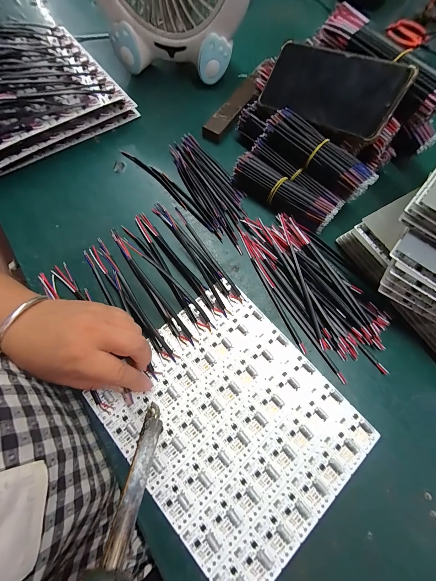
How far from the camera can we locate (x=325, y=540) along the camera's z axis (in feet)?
0.690

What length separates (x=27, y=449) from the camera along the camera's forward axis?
0.158 metres

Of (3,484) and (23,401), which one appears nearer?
(3,484)

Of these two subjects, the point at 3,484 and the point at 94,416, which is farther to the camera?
the point at 94,416

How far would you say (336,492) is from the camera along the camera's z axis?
0.221 metres

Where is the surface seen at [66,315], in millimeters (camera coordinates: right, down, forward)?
(-131, 22, 203)

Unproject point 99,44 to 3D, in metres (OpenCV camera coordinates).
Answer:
(-0.230, -0.478, 0.467)

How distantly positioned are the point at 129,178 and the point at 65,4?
1.787 feet

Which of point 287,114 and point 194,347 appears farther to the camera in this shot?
point 287,114

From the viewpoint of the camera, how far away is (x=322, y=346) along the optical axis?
0.267 metres

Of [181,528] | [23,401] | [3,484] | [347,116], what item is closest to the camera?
[3,484]

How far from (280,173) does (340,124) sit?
0.084 m

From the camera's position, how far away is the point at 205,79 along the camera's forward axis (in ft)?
1.304

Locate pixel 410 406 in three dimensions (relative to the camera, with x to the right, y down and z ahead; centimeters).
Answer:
(20.9, 12.7, 25.1)

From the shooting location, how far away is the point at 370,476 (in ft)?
0.741

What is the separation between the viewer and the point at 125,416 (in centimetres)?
23.5

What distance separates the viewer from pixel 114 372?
0.199 meters

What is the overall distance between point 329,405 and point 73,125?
0.493 m

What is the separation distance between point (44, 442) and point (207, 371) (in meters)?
0.146

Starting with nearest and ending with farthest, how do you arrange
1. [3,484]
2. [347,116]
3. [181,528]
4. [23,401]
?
[3,484], [23,401], [181,528], [347,116]

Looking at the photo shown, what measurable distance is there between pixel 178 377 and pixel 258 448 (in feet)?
0.353

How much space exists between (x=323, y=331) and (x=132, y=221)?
275 mm

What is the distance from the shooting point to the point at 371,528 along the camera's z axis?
21.3cm
